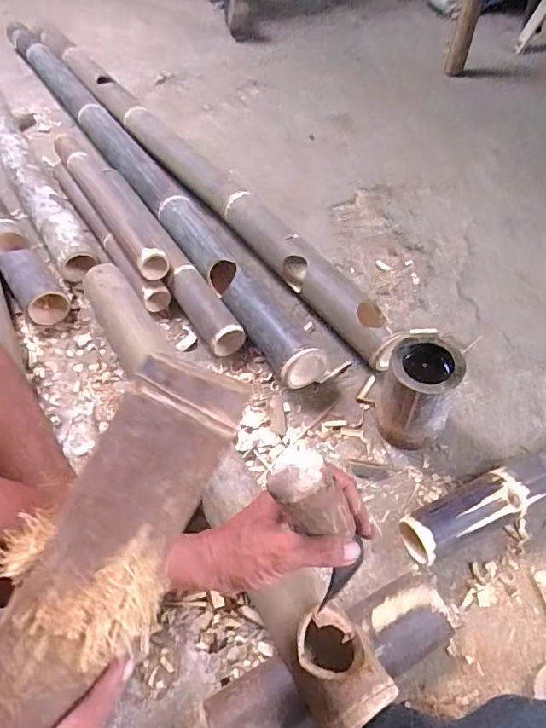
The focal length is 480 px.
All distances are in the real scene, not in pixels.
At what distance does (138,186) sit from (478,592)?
3.314 feet

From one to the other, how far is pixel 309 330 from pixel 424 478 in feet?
1.033

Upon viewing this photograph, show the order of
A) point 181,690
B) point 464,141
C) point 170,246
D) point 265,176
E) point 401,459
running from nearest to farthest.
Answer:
point 181,690 → point 401,459 → point 170,246 → point 265,176 → point 464,141

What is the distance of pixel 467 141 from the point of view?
1448mm

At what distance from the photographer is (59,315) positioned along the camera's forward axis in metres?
0.884

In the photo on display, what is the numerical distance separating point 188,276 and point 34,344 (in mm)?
296

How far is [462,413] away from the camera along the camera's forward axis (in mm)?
743

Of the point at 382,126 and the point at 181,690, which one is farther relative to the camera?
the point at 382,126

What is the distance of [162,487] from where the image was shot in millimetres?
259

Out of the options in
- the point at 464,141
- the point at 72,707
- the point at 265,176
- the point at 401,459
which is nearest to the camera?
the point at 72,707

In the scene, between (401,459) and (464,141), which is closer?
(401,459)

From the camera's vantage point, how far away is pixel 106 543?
24.9cm

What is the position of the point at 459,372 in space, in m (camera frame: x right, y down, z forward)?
(0.235, 0.010, 0.605)

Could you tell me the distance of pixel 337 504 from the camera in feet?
1.198

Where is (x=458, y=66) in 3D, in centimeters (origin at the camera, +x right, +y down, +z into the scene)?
(56.0, -89.7, 145.0)

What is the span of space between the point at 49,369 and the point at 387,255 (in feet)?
2.244

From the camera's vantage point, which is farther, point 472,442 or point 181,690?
point 472,442

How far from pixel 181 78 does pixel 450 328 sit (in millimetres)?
1091

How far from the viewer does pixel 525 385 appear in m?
0.772

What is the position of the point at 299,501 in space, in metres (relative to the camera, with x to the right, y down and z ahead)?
(0.018, 0.097, 0.338)

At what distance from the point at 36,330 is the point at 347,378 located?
56.0 centimetres

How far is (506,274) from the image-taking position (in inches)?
36.75

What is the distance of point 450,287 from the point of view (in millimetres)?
902
